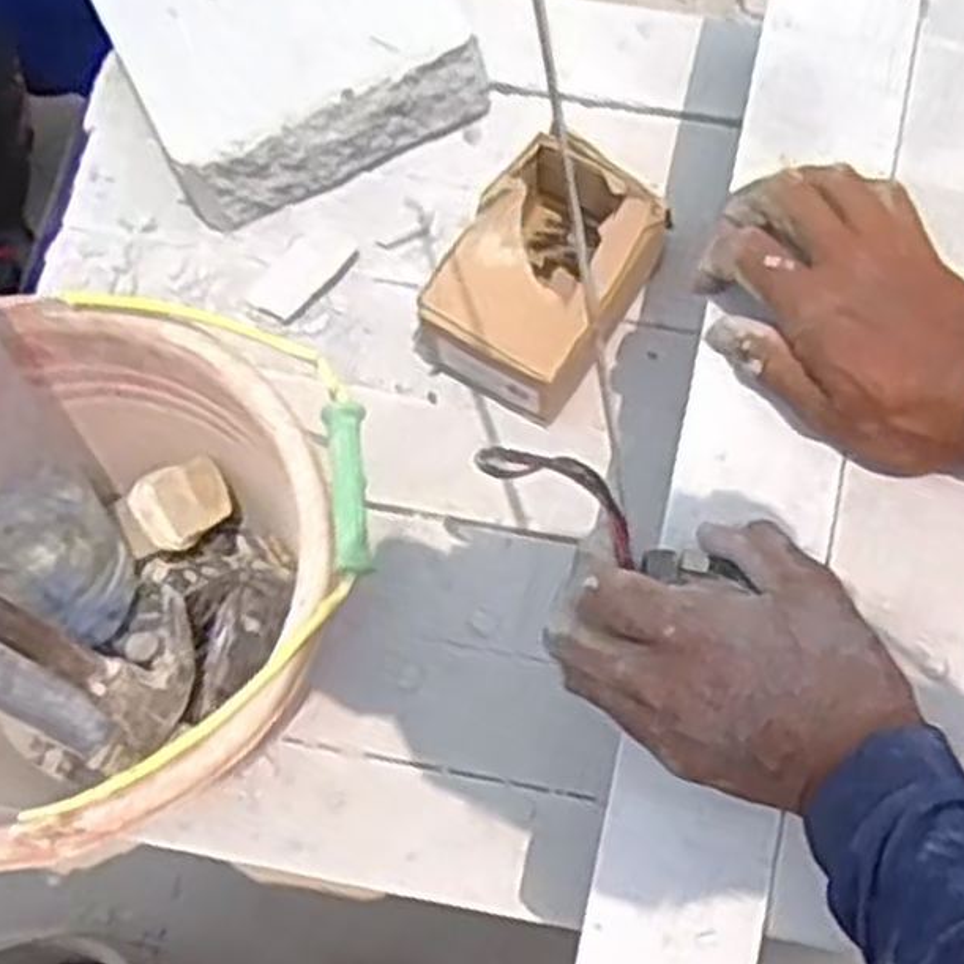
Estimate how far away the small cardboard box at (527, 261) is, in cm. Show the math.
Endpoints: (610, 161), (465, 384)
Real span ≈ 16.1 cm
Apparent span = √((610 − 465)² + (384 − 161)²) = 266 px
Focal length ≈ 1260 px
Distance = focal length × real span / apparent span = 1260 × 16.1 / 266 = 76.3 cm
